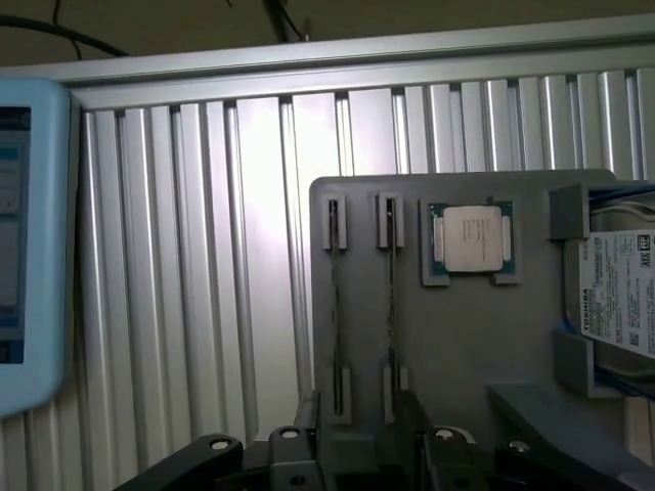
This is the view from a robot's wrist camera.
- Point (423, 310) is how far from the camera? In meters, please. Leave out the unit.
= 0.272
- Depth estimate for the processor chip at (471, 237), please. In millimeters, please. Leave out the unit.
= 258
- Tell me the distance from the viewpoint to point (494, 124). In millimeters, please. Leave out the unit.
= 280
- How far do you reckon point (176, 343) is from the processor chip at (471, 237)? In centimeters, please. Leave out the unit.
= 21.5
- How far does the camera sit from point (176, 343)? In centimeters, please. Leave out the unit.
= 28.5
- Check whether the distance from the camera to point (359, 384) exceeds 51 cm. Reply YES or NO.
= NO
